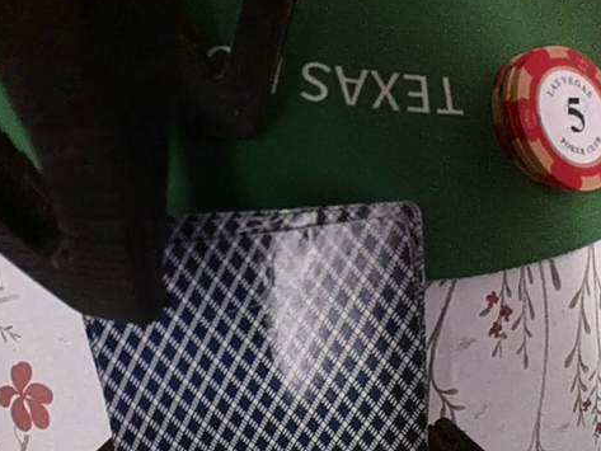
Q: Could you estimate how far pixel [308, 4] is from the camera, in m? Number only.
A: 0.104
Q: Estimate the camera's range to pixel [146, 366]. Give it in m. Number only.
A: 0.070
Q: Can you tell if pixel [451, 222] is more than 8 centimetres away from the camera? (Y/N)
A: Y
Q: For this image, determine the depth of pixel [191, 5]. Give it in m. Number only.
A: 0.101
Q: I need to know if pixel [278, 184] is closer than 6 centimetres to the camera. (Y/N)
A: N
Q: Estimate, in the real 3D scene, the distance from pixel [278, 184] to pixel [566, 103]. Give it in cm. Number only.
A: 7.8
